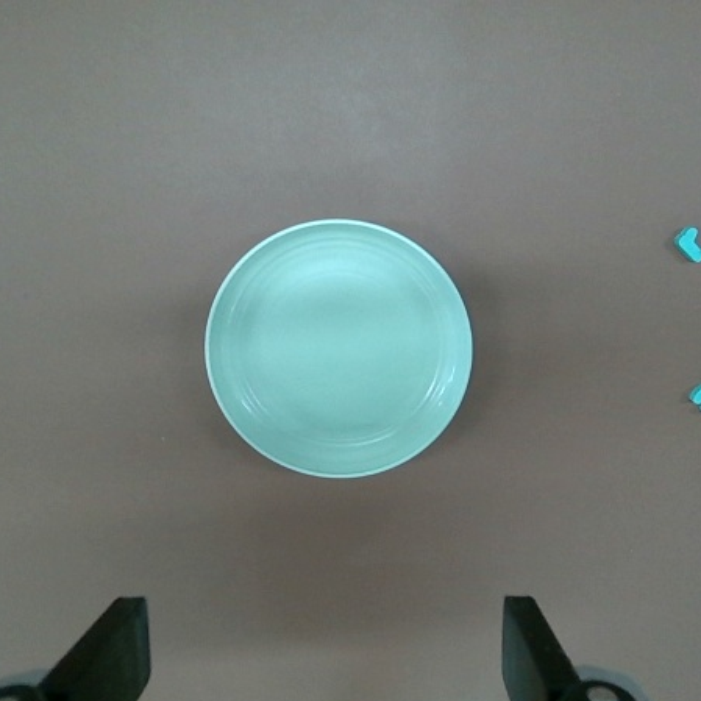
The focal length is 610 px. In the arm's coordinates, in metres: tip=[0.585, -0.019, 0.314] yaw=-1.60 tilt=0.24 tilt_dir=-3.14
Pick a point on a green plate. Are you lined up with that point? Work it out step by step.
Green plate: at (338, 342)
Going straight down, the gripper lands at: (347, 330)
Error right in the image ≈ -0.008 m
Error up in the image ≈ -0.009 m
Image right, in the arm's axes = (cos(yaw), sin(yaw)) = (cos(-1.60), sin(-1.60)) = (-0.029, -1.000)
Image up, in the arm's axes = (-sin(yaw), cos(yaw)) = (1.000, -0.029)
Move = error right × image right + error up × image up = -0.008 × (-0.029, -1.000) + (-0.009) × (1.000, -0.029) = (-0.009, 0.008) m
New position = tip + move = (0.585, -0.019) + (-0.009, 0.008) = (0.576, -0.011) m
Length of the move = √((-0.009)² + 0.008²) = 0.012 m
Lined up (within 0.02 m)? 0.012 < 0.02, so yes
